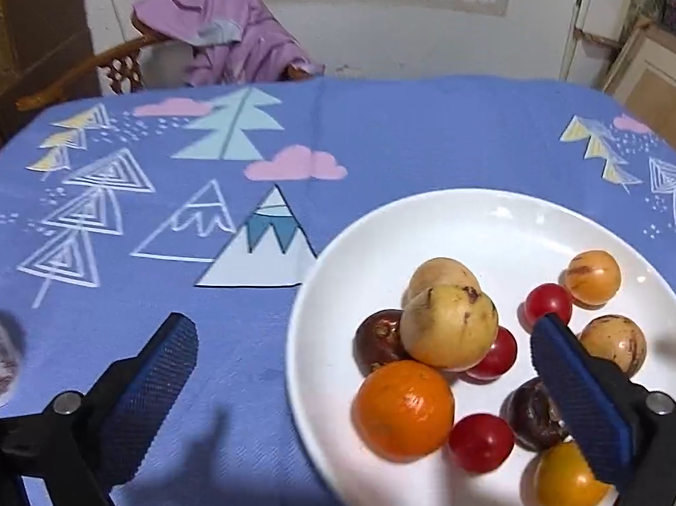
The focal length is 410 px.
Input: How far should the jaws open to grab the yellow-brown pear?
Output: 0.044 m
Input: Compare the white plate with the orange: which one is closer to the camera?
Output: the orange
